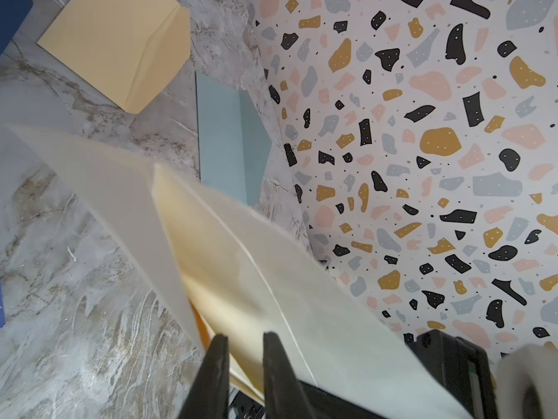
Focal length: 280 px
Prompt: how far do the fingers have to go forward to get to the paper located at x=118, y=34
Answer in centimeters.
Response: 36.1 cm

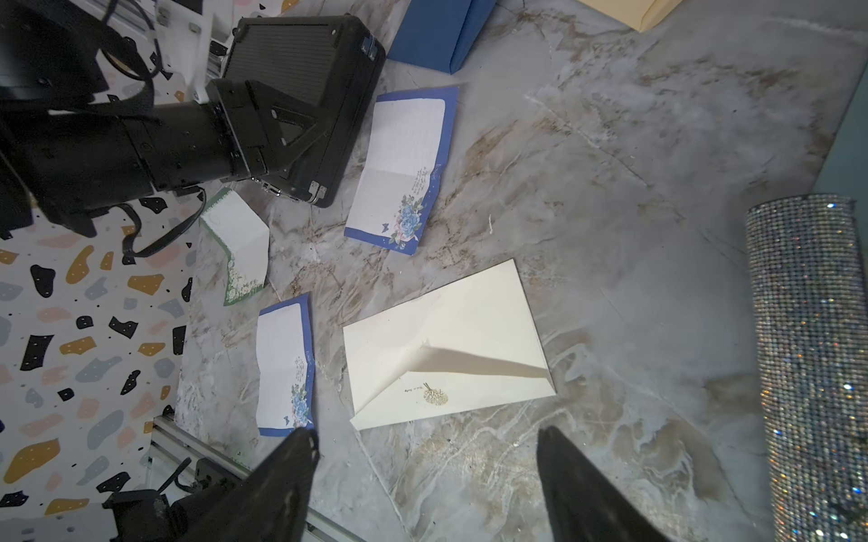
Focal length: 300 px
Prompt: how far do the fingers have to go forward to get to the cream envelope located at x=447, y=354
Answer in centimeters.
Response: 16.5 cm

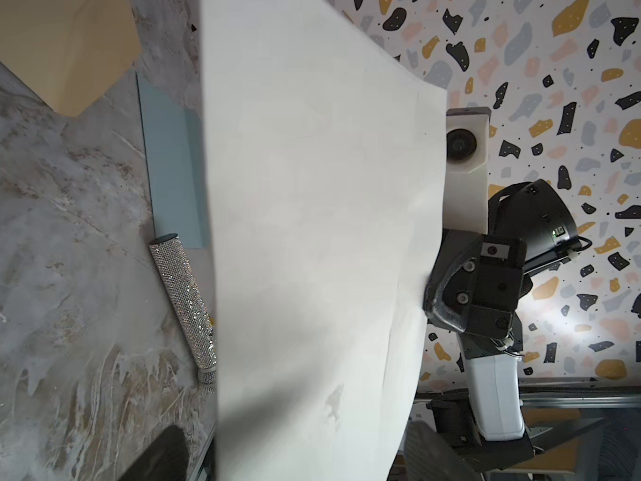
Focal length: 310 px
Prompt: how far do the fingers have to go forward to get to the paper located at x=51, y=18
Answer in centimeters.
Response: 30.8 cm

